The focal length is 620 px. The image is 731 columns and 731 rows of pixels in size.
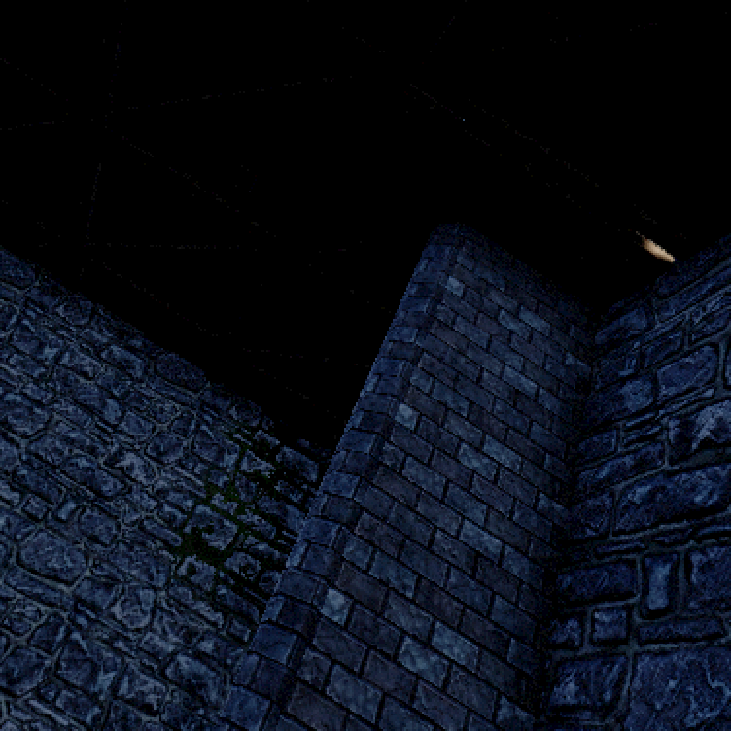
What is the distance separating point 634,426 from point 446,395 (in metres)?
1.44

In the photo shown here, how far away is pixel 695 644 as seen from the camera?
392 cm

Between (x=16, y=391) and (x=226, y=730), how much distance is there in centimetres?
750

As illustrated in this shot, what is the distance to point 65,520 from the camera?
9.23 m

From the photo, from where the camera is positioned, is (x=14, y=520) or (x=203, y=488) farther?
(x=203, y=488)

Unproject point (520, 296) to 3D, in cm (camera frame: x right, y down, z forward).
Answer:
(147, -73, 631)

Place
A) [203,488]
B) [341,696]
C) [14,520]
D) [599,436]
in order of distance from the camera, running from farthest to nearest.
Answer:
[203,488] → [14,520] → [599,436] → [341,696]

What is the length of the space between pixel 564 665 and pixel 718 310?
2822 millimetres

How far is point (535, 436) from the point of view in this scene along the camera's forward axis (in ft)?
18.6

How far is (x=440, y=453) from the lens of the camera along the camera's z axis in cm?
515

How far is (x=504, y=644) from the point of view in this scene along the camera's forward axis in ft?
15.7

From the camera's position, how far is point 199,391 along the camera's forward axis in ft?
35.9

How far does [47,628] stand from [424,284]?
23.3ft

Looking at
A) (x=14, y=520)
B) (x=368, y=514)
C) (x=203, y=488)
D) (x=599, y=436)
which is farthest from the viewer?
(x=203, y=488)

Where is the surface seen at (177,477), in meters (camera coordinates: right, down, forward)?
(-3.11, 1.75, 10.24)

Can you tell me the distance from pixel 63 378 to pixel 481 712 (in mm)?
8100

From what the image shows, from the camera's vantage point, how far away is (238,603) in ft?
32.8

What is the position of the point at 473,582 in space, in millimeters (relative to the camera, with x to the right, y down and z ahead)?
(715, 1477, 4854)

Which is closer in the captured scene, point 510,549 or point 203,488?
point 510,549

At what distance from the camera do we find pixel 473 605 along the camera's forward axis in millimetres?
4782

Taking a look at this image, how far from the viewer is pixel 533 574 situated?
512 cm

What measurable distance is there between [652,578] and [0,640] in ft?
26.5

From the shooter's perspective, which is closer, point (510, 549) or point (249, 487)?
point (510, 549)
